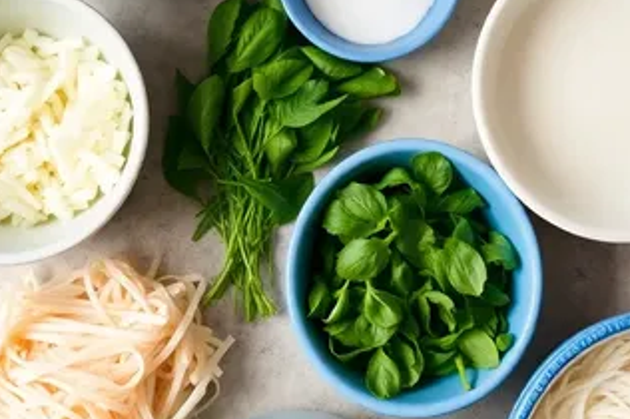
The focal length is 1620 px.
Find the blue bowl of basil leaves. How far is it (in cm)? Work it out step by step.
Location: (413, 278)
Opposite edges: (403, 140), (423, 418)
Apparent size = sqrt((423 - 403)^2 + (418 - 140)^2) = 279 px
Actual size ≈ 12.3 cm
Depth = focal length * actual size / apparent size = 1620 * 12.3 / 279 = 71.4 cm
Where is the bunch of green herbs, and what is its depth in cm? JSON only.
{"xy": [260, 132], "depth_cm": 74.8}
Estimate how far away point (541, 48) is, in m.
0.75
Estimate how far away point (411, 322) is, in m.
0.72
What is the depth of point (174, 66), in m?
0.78
